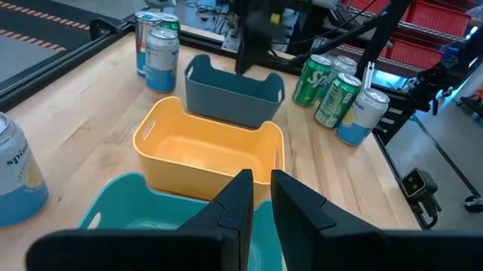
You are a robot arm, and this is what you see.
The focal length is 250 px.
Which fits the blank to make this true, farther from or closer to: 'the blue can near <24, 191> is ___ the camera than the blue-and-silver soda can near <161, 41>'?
Closer to.
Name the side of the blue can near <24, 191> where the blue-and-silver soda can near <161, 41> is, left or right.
Right.
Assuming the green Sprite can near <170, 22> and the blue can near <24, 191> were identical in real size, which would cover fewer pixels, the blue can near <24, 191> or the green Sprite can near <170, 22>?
The green Sprite can.
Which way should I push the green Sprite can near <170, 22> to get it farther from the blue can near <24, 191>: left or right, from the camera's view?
Right.
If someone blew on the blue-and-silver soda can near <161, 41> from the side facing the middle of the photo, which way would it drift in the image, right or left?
Left.
